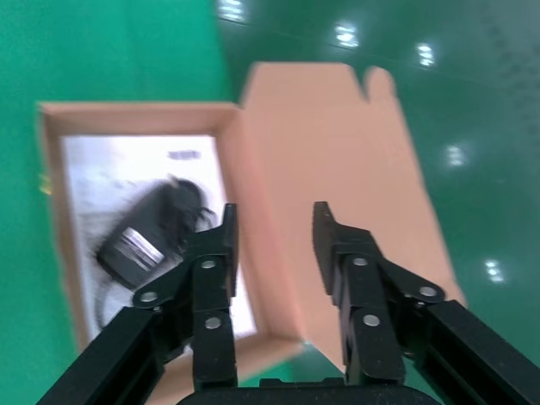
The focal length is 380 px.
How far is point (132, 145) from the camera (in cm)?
36.2
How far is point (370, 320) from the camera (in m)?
0.091
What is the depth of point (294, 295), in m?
0.366
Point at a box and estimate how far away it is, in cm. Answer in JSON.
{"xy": [314, 146], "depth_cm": 43.2}
